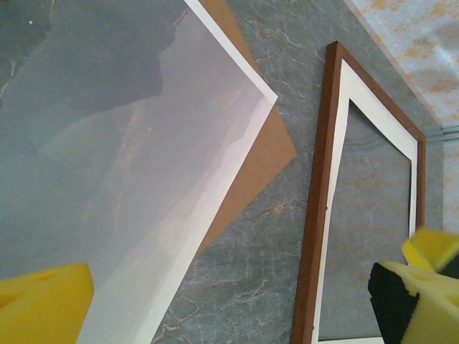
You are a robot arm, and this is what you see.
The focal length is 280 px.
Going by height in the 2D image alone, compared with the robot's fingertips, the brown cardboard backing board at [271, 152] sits higher.
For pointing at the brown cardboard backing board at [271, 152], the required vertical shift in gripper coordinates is down.
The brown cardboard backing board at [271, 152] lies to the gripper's right.
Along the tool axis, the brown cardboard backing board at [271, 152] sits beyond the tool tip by 8.0 in.
